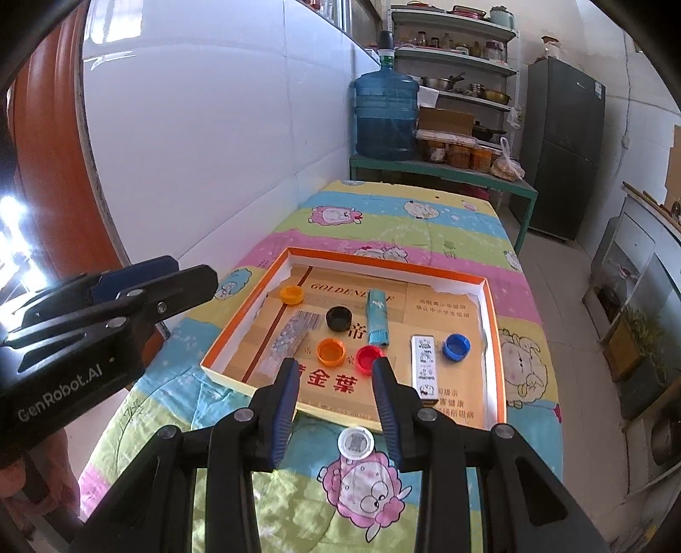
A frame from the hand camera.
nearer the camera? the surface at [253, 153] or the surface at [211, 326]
The surface at [211, 326]
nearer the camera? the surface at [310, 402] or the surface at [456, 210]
The surface at [310, 402]
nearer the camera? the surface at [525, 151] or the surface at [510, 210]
The surface at [525, 151]
